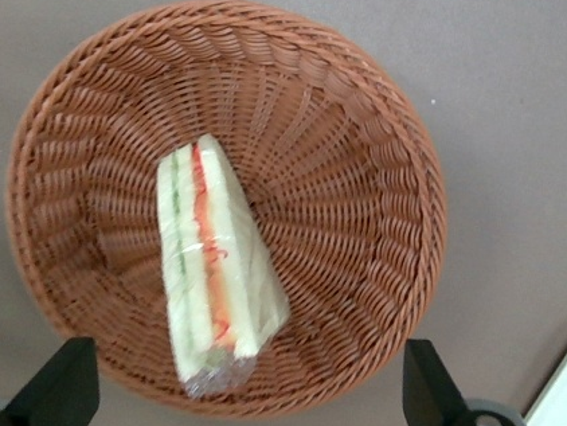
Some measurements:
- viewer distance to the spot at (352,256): 38.8 centimeters.
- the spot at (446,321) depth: 41.8 centimeters.
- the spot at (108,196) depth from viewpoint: 38.8 centimeters.
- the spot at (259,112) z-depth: 35.6 centimeters.
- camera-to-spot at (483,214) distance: 38.7 centimeters.
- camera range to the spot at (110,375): 39.1 centimeters.
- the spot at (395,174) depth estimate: 34.6 centimeters.
